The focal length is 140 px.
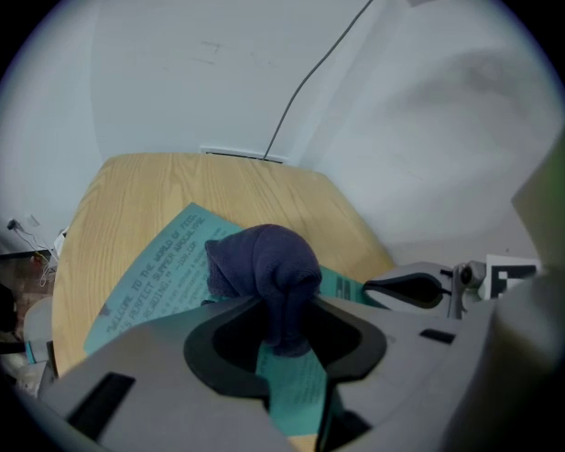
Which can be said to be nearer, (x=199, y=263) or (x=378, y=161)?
(x=199, y=263)

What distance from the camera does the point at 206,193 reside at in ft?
0.65

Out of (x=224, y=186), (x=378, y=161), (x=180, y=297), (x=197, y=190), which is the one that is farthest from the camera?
(x=378, y=161)

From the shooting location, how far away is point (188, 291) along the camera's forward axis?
87 mm

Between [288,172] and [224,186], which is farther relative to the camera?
[288,172]

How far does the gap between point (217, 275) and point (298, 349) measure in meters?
0.09

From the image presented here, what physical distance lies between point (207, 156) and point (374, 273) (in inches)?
17.15

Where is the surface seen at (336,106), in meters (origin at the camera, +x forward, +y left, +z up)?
(0.344, -0.172, 0.383)

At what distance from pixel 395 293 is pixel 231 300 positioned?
165 millimetres

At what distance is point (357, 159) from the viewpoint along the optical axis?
386 mm

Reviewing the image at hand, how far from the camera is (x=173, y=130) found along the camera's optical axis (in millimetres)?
286

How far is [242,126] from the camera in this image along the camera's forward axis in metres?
0.37

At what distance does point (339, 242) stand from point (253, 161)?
0.27 meters

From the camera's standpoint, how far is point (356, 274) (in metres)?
0.22

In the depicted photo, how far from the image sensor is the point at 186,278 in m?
0.09

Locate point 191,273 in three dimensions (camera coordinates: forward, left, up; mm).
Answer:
(96, 73, -38)

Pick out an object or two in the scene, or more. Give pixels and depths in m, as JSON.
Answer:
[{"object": "printed cover", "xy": [160, 267], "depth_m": 0.086}, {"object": "cloth", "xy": [264, 263], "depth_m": 0.091}]

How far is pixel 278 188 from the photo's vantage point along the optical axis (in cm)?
28.9
